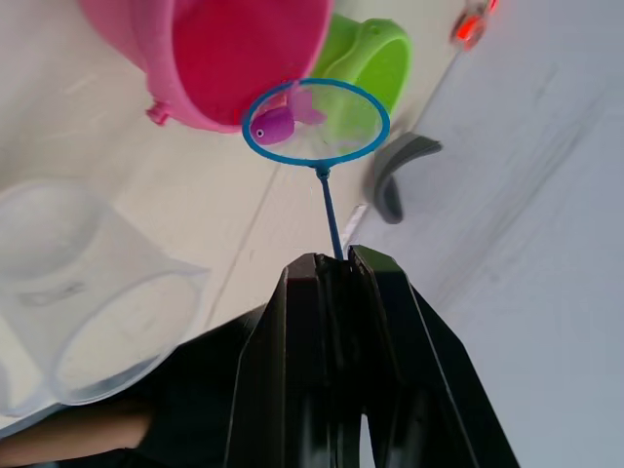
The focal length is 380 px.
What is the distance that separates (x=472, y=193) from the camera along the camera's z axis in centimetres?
69.6

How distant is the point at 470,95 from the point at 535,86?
0.368ft

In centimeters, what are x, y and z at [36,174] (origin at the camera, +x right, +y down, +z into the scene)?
(-15.5, -3.2, 21.1)

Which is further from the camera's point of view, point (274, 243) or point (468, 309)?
point (468, 309)

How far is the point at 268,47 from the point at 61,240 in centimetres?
17.5

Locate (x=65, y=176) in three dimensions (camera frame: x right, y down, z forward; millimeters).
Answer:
(-146, -32, 224)

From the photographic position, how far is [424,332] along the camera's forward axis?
0.064 m

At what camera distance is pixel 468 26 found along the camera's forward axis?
0.535m

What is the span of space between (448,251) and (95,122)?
65.6cm

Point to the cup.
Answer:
(88, 292)

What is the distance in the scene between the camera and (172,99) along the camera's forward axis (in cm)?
17.6

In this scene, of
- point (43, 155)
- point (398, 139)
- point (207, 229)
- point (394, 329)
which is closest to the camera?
point (394, 329)

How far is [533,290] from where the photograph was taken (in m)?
0.646

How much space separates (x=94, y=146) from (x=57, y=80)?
44 millimetres

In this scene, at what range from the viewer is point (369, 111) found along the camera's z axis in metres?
0.210

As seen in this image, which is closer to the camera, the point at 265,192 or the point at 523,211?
the point at 265,192

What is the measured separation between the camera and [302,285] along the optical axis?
2.79 inches

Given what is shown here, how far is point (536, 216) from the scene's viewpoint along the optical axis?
65.2cm
